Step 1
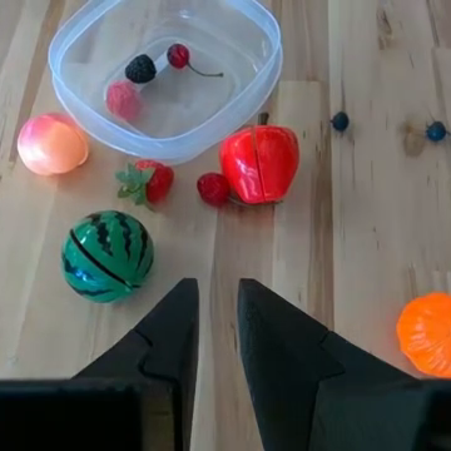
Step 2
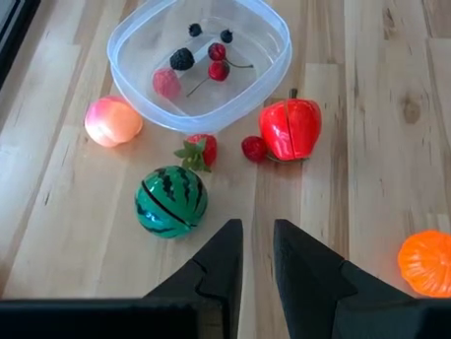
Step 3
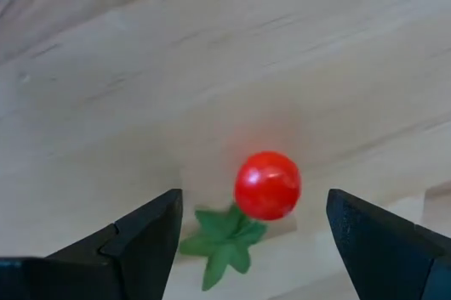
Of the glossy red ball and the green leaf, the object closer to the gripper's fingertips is the glossy red ball.
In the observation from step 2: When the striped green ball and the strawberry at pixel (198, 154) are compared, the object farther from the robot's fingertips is the strawberry.
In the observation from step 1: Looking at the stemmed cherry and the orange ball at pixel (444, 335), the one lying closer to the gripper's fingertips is the orange ball.
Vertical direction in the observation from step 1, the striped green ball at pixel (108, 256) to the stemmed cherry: up.
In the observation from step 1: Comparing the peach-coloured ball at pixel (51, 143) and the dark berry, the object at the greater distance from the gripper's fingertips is the dark berry.
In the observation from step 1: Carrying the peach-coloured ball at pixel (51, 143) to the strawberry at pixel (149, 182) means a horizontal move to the right in the frame.
